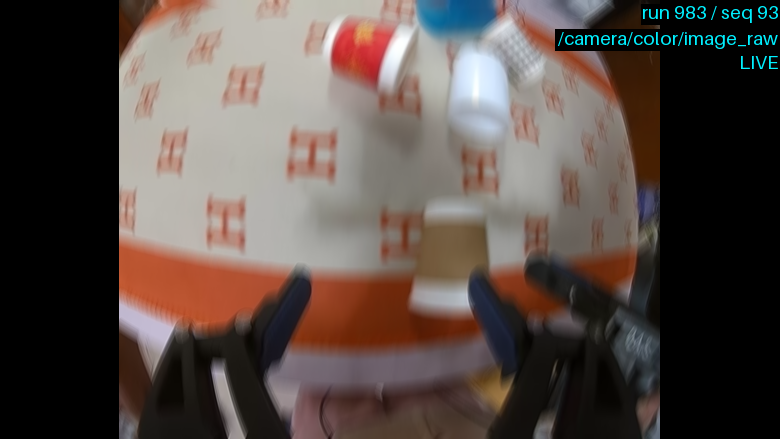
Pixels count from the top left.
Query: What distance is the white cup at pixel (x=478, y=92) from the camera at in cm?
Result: ~19.0 centimeters.
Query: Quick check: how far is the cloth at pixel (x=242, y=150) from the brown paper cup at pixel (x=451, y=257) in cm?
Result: ~21.8 centimeters.
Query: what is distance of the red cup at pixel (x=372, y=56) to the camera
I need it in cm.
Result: ~17.1 centimeters.
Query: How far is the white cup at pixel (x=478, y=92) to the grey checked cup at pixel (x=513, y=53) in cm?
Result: ~12.1 centimeters.
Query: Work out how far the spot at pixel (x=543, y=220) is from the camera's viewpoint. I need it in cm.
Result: ~26.6 centimeters.
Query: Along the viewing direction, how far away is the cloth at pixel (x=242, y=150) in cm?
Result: ~19.7 centimeters.
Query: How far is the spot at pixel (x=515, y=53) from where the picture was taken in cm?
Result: ~21.7 centimeters.
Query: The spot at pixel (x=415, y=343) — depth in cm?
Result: ~22.6 centimeters.
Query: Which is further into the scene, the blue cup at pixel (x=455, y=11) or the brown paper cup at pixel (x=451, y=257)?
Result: The blue cup.
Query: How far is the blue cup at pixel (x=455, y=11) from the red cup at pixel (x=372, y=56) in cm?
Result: ~15.7 centimeters.
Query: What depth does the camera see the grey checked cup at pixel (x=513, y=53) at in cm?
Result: ~21.8 centimeters.
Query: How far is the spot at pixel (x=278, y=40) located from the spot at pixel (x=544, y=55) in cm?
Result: ~44.3 centimeters.
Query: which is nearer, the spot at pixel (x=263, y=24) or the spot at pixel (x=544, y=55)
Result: The spot at pixel (x=263, y=24).
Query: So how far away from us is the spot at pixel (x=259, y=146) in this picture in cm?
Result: ~20.1 centimeters.
